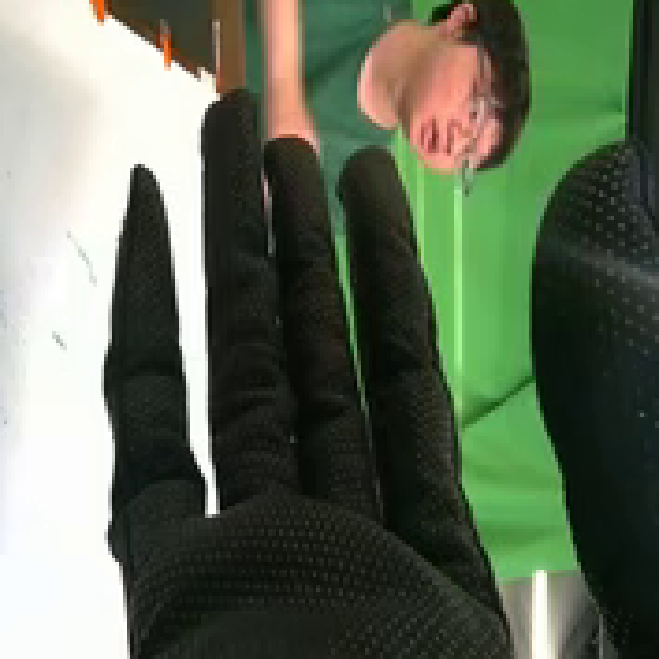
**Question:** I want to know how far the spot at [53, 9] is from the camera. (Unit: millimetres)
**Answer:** 171

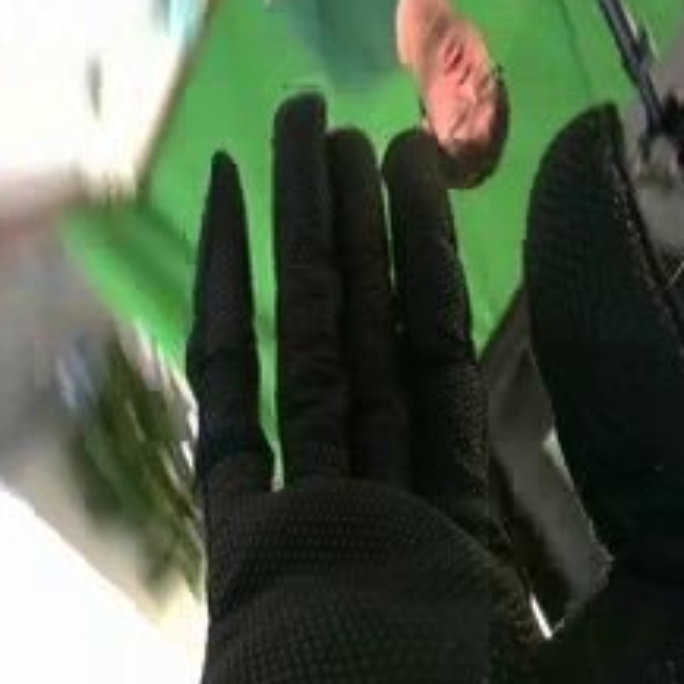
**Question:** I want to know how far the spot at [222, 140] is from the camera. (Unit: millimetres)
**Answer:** 1093

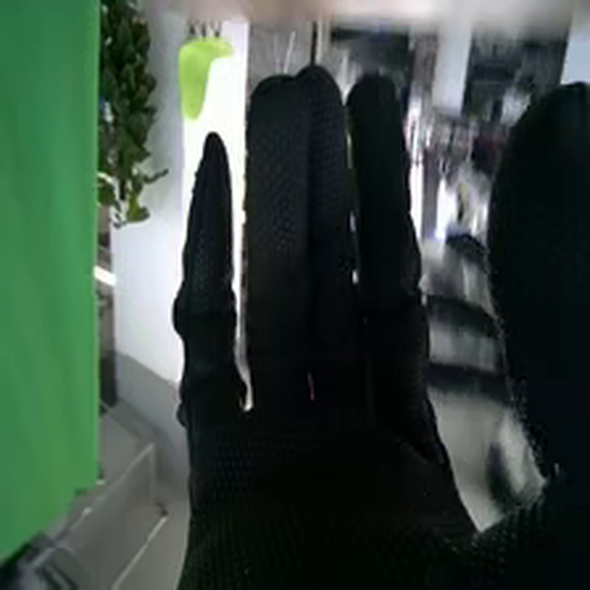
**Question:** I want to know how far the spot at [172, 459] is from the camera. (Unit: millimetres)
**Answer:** 3855

